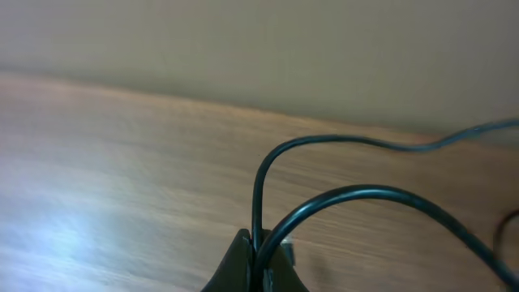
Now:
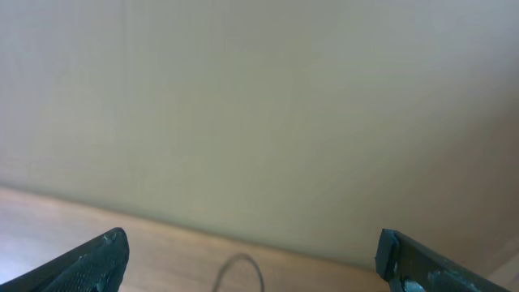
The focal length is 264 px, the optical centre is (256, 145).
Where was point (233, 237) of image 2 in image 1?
[327, 116]
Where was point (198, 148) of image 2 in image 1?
out of view
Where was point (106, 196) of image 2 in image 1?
[130, 62]
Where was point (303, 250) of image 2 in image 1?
[446, 132]
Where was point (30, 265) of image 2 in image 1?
[42, 156]
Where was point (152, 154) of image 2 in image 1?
out of view
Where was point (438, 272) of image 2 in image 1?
on the gripper
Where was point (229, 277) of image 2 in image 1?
[331, 172]
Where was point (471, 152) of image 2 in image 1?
out of view
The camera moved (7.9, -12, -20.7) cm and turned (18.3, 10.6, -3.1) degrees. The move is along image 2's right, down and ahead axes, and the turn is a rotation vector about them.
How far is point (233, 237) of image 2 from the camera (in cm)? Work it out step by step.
Same point in image 1: (327, 116)
Lens distortion: small
Corrected for the turn = (327, 116) rotated by (-18.3, -10.6, 3.1) degrees = (276, 204)
Shift in x = 276 - 233 = 43 px
Pixels from centre = 276 - 256 = 20 px
Depth = (focal length · move right - pixels from centre · move ahead) / shift = (264 · 7.9 - 20 · (-20.7)) / 43 = (2085.6 - (-414)) / 43 = 2499.6 / 43 = 58.1 cm
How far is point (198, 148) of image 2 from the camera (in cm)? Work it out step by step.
Same point in image 1: out of view, so can't triangulate
Depth by eye ≈ 45.7 cm
